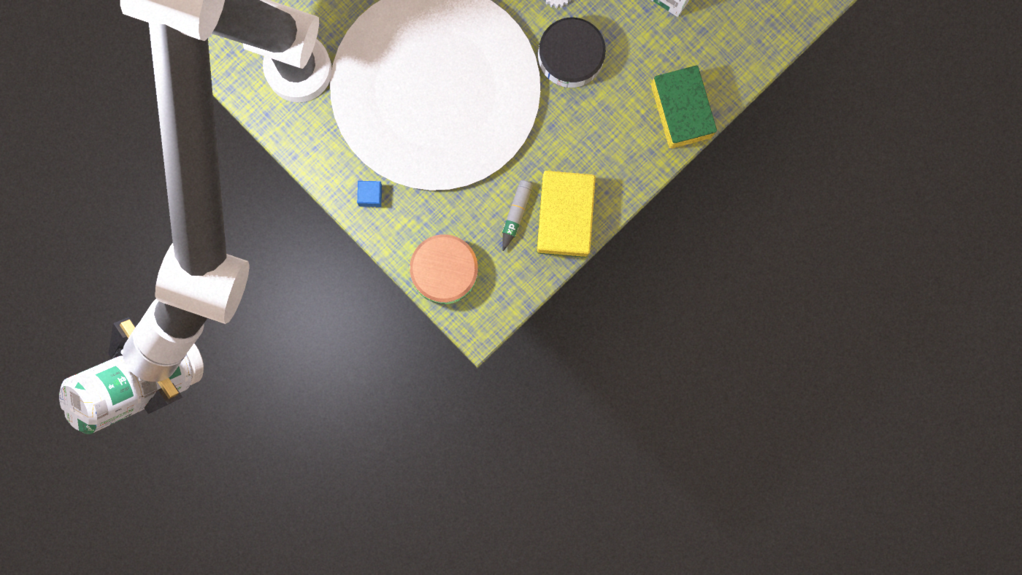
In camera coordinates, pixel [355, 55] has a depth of 1.75 meters.
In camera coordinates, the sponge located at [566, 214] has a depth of 1.70 meters.
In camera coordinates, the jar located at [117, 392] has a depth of 1.41 meters.
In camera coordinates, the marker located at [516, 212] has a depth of 1.72 meters.
